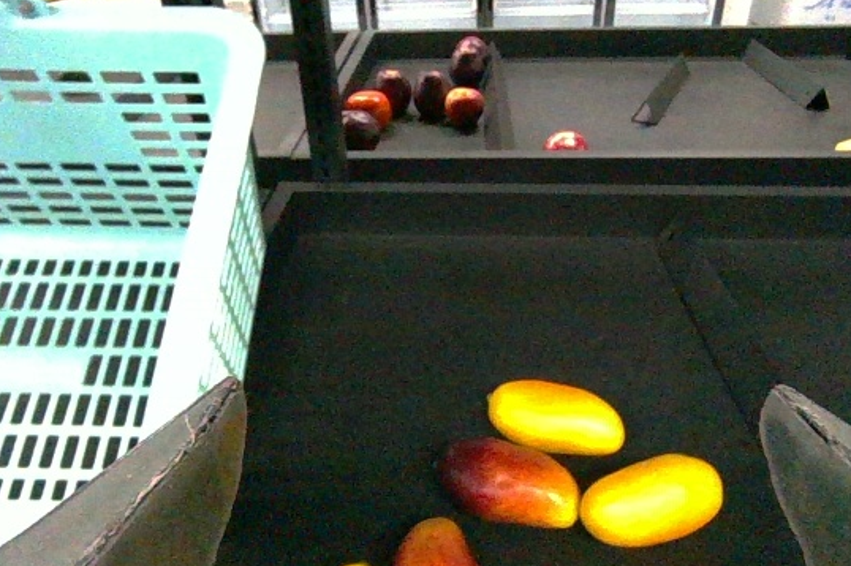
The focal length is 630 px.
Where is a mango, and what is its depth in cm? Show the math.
Position in the image: (554, 418)
Edge pixels: (488, 407), (624, 428)
Size in pixels = √((624 − 488)² + (428 − 407)²) = 138 px
Actual size ≈ 12.5 cm
Distance from the camera = focal length × actual size ÷ size in pixels = 630 × 12.5 ÷ 138 = 57.1 cm
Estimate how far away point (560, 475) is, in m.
0.522
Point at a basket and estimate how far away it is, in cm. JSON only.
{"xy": [105, 247], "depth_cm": 47.9}
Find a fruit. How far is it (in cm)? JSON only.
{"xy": [660, 500], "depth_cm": 49.3}
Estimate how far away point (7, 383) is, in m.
0.424
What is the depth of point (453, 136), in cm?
108.1
